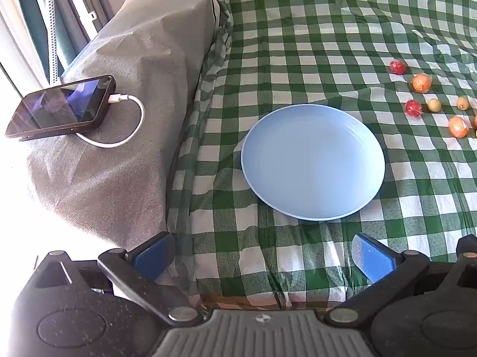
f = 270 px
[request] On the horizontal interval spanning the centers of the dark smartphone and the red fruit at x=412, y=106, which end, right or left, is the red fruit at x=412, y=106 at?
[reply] Right
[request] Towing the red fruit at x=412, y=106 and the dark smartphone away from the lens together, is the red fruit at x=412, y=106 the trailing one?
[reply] No
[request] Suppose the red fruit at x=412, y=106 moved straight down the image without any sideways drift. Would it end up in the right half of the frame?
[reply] Yes
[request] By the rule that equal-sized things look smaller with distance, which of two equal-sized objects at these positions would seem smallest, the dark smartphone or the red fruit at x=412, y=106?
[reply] The red fruit
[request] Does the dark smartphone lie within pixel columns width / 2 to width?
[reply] No
